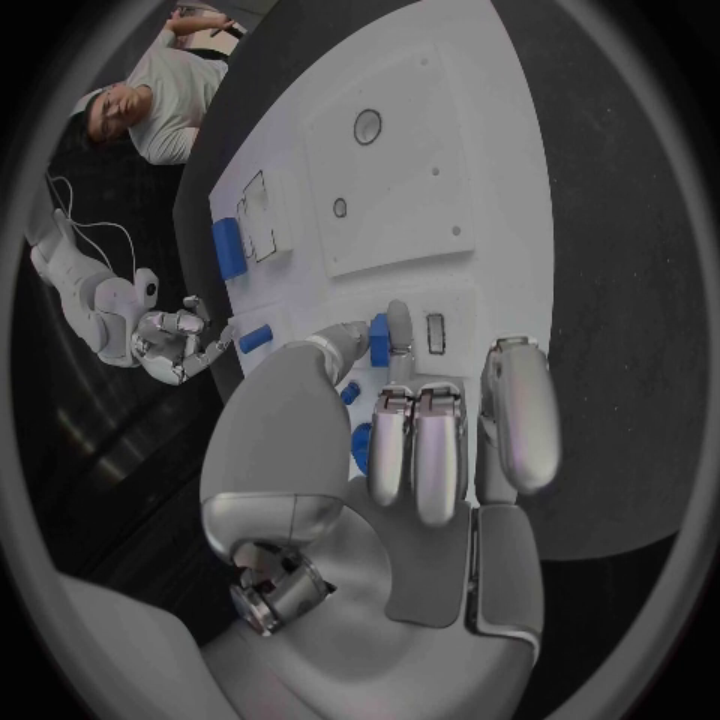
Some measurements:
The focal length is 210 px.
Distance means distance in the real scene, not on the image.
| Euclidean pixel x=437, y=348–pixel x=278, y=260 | 0.171 m. |
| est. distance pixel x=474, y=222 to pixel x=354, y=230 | 0.080 m. |
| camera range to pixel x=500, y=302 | 0.107 m. |
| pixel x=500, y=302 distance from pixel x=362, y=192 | 0.107 m. |
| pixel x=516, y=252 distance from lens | 0.092 m. |
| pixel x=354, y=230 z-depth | 0.133 m. |
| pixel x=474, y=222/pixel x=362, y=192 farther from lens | Pixel x=362, y=192. |
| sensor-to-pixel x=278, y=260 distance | 0.193 m. |
